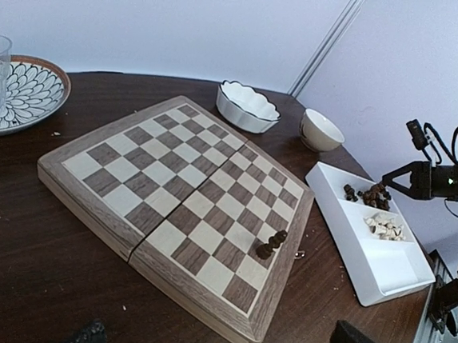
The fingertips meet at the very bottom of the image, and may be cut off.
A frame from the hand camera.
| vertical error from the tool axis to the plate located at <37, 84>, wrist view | Up by 11.4 cm. |
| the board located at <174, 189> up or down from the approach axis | Down. |
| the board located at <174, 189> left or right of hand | Left. |
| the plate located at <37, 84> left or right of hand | Left. |
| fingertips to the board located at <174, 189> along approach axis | 21.0 cm. |
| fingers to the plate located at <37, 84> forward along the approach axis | 30.1 cm. |
